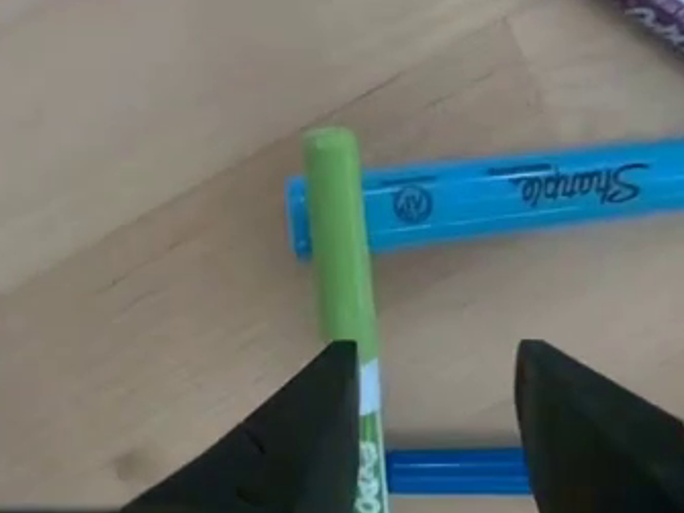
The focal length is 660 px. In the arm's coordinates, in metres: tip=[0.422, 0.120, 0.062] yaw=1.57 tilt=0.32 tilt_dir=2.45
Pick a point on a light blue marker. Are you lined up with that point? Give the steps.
Light blue marker: at (444, 201)
Spot straight below the gripper: (386, 336)
Offset right in the image ~ 0.013 m
Offset up in the image ~ 0.027 m
Image right, in the arm's axes = (cos(yaw), sin(yaw)) = (cos(1.57), sin(1.57)) = (0.001, 1.000)
Image up, in the arm's axes = (-sin(yaw), cos(yaw)) = (-1.000, 0.001)
Move = offset right * image right + offset up * image up = 0.013 * (0.001, 1.000) + 0.027 * (-1.000, 0.001) = (-0.027, 0.013) m
Target = tip + move = (0.422, 0.120) + (-0.027, 0.013) = (0.395, 0.133) m
Distance to move = sqrt((-0.027)**2 + 0.013**2) = 0.030 m
Lined up (within 0.02 m)? 0.030 >= 0.02, so no
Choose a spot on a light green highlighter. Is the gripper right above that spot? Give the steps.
Light green highlighter: at (346, 287)
Spot straight below the gripper: (386, 336)
Offset right in the image ~ -0.009 m
Offset up in the image ~ 0.011 m
Image right, in the arm's axes = (cos(yaw), sin(yaw)) = (cos(1.57), sin(1.57)) = (0.001, 1.000)
Image up, in the arm's axes = (-sin(yaw), cos(yaw)) = (-1.000, 0.001)
Move = offset right * image right + offset up * image up = -0.009 * (0.001, 1.000) + 0.011 * (-1.000, 0.001) = (-0.011, -0.009) m
Target = tip + move = (0.422, 0.120) + (-0.011, -0.009) = (0.411, 0.111) m
Distance to move = sqrt((-0.011)**2 + (-0.009)**2) = 0.014 m
Lined up (within 0.02 m)? 0.014 < 0.02, so yes
